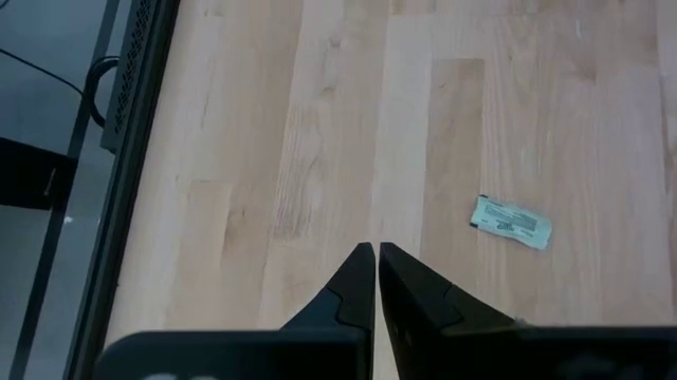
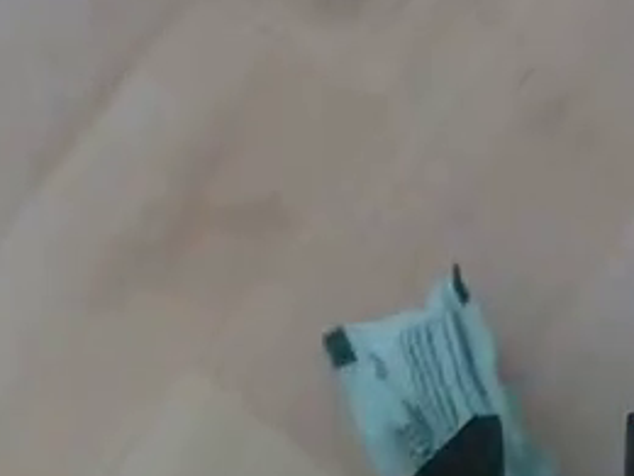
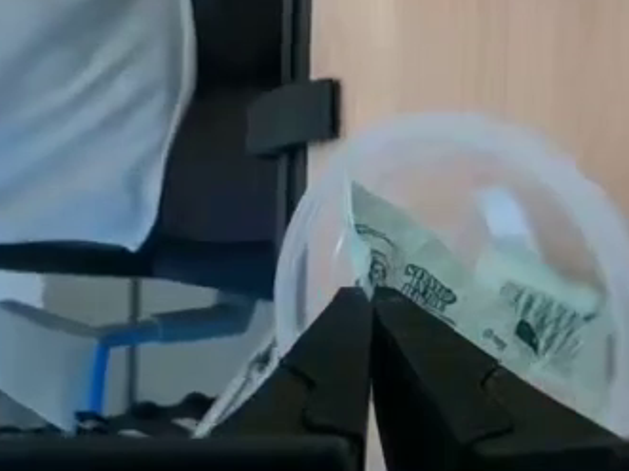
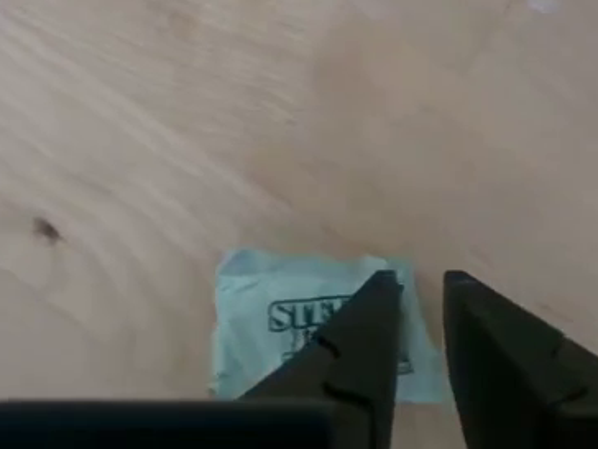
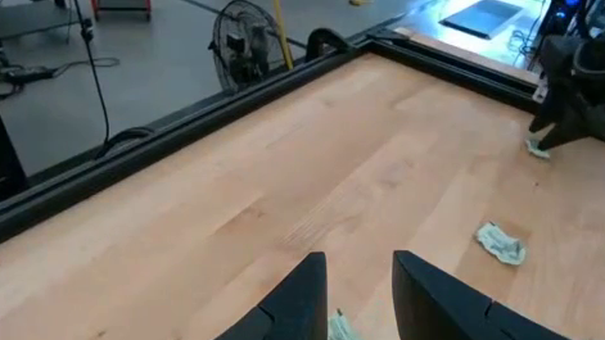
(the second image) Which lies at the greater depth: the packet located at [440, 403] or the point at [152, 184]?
the point at [152, 184]

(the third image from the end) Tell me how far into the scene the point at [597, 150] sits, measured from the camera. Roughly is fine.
180 millimetres

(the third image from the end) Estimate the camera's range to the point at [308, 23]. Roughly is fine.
273 millimetres

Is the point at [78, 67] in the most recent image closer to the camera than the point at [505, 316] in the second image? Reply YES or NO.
NO

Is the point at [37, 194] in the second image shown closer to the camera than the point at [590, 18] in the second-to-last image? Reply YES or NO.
NO

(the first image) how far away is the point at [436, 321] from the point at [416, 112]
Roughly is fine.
285 millimetres

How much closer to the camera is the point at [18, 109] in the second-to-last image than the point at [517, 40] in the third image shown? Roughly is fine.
65 millimetres

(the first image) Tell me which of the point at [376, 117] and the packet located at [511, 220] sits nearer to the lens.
the packet located at [511, 220]

